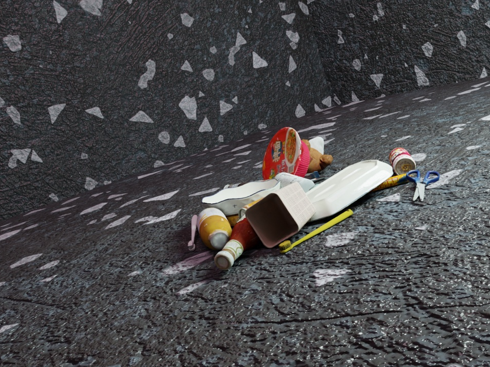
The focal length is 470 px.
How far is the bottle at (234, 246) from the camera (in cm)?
92.0
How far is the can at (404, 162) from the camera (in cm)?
117.1
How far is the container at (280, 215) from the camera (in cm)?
93.2
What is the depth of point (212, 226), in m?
0.979
